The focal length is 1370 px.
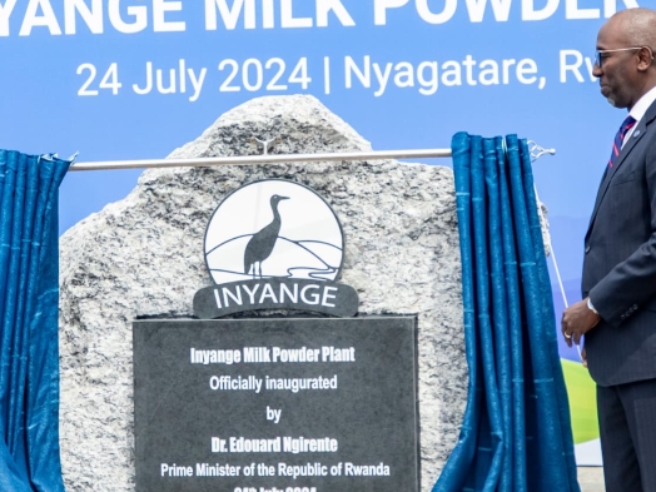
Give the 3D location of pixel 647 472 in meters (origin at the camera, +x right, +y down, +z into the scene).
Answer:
(0.79, 0.56, 3.42)

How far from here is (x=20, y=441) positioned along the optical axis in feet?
13.6

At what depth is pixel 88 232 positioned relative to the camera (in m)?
4.29

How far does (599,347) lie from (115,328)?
5.10 feet

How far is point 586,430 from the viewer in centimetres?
621

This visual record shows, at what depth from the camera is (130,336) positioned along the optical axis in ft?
14.1

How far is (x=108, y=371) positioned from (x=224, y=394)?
0.38 m

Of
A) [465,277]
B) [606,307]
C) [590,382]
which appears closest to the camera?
[606,307]

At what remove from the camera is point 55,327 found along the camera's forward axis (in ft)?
13.9

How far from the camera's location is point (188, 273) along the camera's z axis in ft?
14.0

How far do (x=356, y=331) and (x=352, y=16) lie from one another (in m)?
2.42

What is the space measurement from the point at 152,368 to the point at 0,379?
47cm

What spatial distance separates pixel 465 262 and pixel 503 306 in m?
0.17

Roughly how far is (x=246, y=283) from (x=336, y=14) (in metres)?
2.36

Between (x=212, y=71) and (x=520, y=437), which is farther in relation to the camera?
(x=212, y=71)

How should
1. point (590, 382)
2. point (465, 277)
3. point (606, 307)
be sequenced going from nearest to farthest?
point (606, 307) → point (465, 277) → point (590, 382)

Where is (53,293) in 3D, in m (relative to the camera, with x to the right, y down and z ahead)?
(-0.85, 0.15, 4.24)

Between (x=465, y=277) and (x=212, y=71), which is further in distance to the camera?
(x=212, y=71)

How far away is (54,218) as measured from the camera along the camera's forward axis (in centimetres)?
428

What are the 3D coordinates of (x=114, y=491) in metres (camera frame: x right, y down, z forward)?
(-0.66, 0.76, 4.27)

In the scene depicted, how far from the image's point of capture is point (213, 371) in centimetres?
425

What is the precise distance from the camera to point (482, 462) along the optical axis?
4.10 metres

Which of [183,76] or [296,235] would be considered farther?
[183,76]
